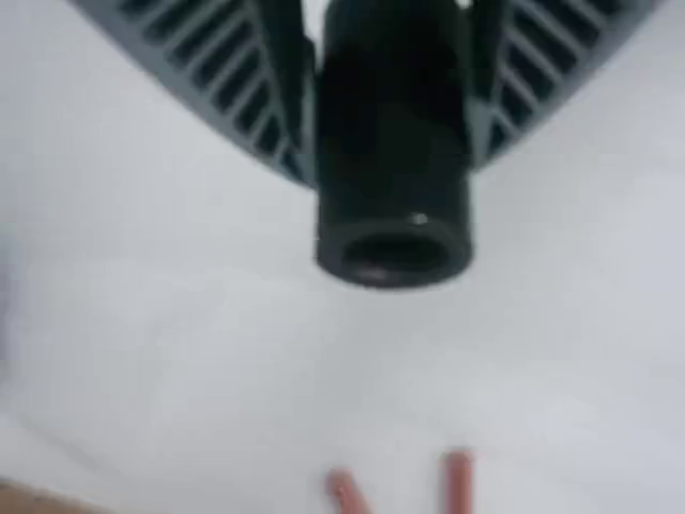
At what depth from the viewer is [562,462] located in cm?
26.7

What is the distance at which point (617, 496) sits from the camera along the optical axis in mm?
254

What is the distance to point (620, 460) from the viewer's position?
0.855ft

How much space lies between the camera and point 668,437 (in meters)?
0.259

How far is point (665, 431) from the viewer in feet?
0.852

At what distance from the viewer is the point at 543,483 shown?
0.870 feet

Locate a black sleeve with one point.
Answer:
(395, 209)

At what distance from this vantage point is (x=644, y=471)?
25.6cm

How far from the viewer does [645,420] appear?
264mm
